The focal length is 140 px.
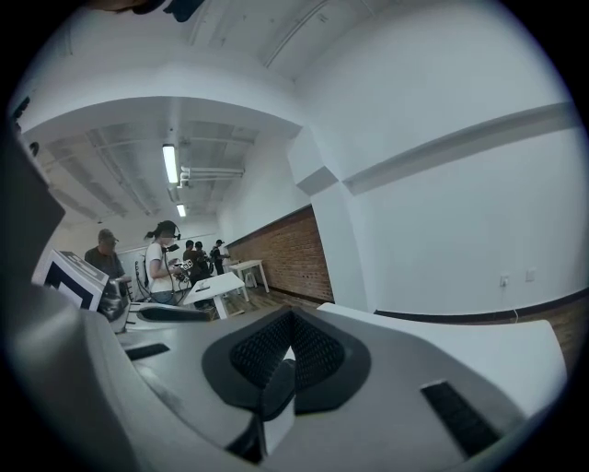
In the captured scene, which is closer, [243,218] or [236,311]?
[236,311]

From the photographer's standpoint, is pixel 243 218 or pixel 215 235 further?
pixel 215 235

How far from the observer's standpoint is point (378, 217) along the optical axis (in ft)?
3.615

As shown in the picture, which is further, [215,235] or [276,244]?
[215,235]

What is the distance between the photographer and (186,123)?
1.277 metres

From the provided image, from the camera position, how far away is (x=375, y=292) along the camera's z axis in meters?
1.203

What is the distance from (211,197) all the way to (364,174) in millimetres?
4005

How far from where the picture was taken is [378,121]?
78.6 centimetres

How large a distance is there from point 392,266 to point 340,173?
0.940m

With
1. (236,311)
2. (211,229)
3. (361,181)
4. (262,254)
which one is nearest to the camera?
(361,181)

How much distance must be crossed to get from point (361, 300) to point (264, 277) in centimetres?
184.8

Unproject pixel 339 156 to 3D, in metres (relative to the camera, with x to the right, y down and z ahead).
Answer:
(0.382, -0.692, 1.101)

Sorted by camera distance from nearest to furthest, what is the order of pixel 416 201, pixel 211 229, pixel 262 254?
pixel 416 201 → pixel 262 254 → pixel 211 229

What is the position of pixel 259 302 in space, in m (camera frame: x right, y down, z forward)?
(-0.598, 1.136, 2.158)

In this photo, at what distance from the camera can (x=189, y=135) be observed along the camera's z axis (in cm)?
145.0

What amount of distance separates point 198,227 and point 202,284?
13.302 feet

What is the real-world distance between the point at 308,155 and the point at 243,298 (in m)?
2.586

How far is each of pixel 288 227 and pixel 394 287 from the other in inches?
57.61

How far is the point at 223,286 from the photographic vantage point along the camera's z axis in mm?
1177

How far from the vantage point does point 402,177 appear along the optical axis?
0.891 metres

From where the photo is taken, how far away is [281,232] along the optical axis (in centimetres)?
210.4

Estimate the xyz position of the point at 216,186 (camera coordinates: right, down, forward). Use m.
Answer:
(-2.005, -1.226, 3.156)

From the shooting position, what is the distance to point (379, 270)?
45.85 inches
